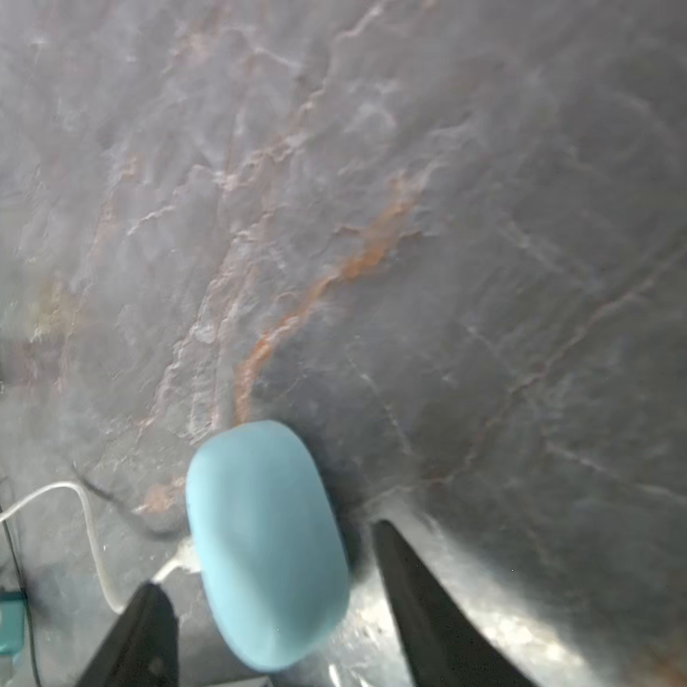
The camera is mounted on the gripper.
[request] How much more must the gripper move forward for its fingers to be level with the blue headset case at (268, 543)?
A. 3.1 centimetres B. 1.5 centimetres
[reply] B.
